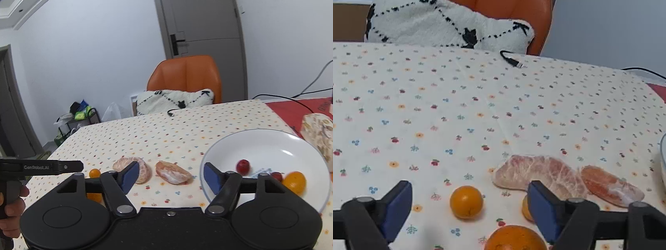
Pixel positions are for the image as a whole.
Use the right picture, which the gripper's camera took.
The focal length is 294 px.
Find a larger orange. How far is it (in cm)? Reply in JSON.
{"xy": [515, 246], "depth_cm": 16.8}
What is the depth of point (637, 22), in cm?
108.9
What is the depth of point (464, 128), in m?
0.309
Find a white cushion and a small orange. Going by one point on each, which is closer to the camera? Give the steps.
White cushion: pixel (443, 23), depth ~ 76.9 cm
Small orange: pixel (467, 202), depth ~ 20.8 cm
Depths: 20.8 < 76.9
Answer: small orange
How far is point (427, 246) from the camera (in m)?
0.190
